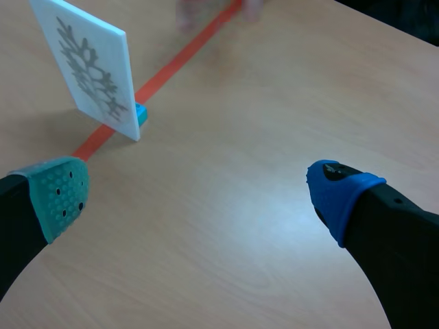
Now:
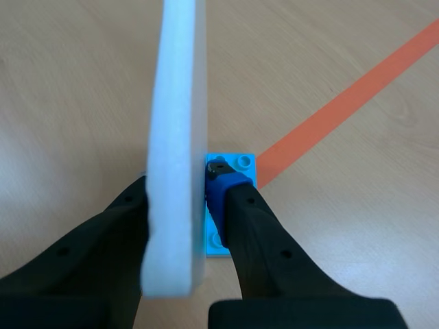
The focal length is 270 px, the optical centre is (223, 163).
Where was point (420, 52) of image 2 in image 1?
[222, 24]
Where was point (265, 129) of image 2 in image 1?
[138, 80]
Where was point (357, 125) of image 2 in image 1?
[190, 68]
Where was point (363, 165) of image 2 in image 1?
[195, 87]
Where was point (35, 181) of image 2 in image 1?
[2, 133]
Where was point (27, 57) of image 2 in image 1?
out of view
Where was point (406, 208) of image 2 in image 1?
[219, 101]
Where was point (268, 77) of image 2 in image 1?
[135, 52]
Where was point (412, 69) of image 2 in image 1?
[218, 34]
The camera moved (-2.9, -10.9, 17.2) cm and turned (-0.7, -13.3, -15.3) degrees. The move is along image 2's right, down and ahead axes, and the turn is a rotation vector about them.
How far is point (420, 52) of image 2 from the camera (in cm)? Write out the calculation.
In image 1: (222, 24)
Lens distortion: small
Corrected for the turn = (222, 24) rotated by (0.7, 13.3, 15.3) degrees = (325, 27)
Parallax in x = 325 − 420 = -95 px
Pixels from centre = 325 − 223 = 102 px
Depth = (focal length × move right − pixels from centre × move ahead) / parallax = (270 × (-2.9) − 102 × 17.2) / (-95) = (-783 − 1754.4) / (-95) = -2537.4 / (-95) = 26.7 cm
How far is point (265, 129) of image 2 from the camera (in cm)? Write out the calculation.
In image 1: (138, 80)
Lens distortion: small
Corrected for the turn = (138, 80) rotated by (0.7, 13.3, 15.3) degrees = (227, 69)
Parallax in y = 69 − 129 = -60 px
Pixels from centre = 69 − 163 = -94 px
Depth = (focal length × move down − pixels from centre × move ahead) / parallax = (270 × (-10.9) − (-94) × 17.2) / (-60) = (-2943 − (-1616.8)) / (-60) = -1326.2 / (-60) = 22.1 cm
